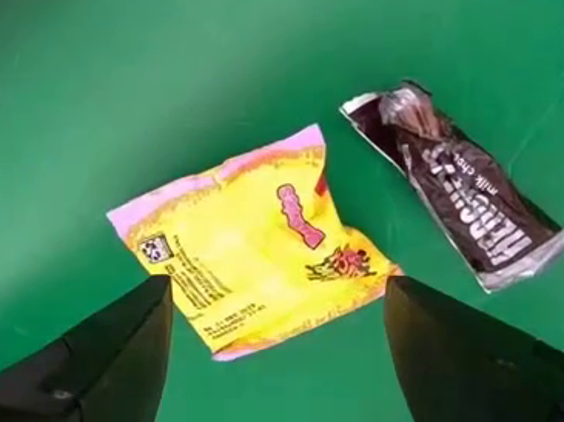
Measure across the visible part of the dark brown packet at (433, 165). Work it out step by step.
True size ≈ 8.3 cm
Opposite edges: (362, 94), (539, 272)
Size in the image = √((539 − 362)² + (272 − 94)²) = 251 px
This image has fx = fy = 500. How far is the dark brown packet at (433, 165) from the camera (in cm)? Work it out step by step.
Depth = focal length × true size ÷ size in the image = 500 × 8.3 ÷ 251 = 16.5 cm
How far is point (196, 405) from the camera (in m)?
0.205
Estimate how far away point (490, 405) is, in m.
0.068
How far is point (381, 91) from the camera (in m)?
0.166
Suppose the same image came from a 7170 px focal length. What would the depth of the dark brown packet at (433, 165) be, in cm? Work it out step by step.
Depth = focal length × true size ÷ size in the image = 7170 × 8.3 ÷ 251 = 237.1 cm
